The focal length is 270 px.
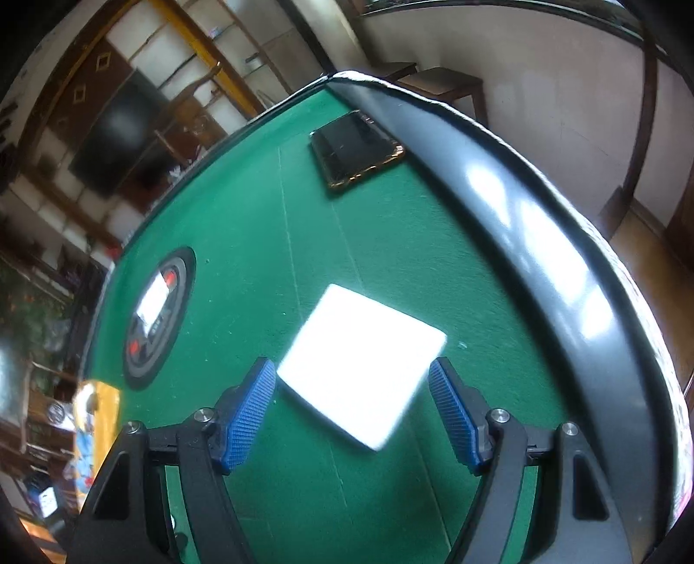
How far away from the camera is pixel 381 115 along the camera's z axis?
29.9 cm

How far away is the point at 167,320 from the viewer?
307 millimetres

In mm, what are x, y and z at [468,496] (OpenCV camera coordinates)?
(66, 111, 104)

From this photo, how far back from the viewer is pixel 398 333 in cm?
15.6

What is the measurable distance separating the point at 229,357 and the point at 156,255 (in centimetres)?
39.0

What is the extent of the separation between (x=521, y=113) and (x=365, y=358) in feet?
3.596

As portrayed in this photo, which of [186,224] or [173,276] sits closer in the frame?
[173,276]

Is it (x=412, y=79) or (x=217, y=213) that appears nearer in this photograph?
(x=217, y=213)

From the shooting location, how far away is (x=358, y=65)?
4.807ft

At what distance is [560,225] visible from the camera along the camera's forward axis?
0.482 ft

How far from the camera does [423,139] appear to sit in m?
0.246

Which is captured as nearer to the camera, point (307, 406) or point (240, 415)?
point (240, 415)

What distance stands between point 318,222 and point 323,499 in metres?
0.235

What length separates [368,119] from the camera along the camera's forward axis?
0.304 m

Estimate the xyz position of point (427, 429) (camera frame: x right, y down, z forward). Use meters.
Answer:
(0.045, 0.078, 0.134)

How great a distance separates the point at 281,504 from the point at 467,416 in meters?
0.154

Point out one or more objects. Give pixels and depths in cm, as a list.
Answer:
- dark phone (356, 150): 27.3 cm

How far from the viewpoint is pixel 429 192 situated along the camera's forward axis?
0.707 ft
